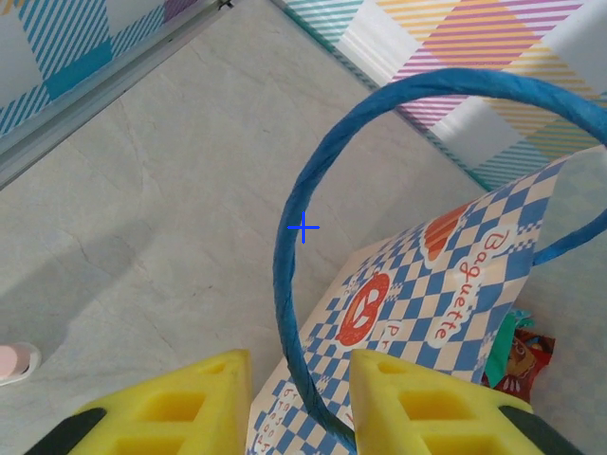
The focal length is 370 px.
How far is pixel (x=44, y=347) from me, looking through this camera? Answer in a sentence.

That's 11.5 inches.

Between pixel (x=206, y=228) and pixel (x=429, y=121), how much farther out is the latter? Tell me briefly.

Looks like 6.1 inches.

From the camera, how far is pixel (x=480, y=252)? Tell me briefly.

Maybe 6.1 inches.

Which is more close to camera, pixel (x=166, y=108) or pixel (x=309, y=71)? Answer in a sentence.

That's pixel (x=166, y=108).

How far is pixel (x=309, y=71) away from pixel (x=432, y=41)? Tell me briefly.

Looks like 5.9 inches.

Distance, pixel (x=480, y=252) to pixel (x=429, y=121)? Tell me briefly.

Roughly 16.3 inches.

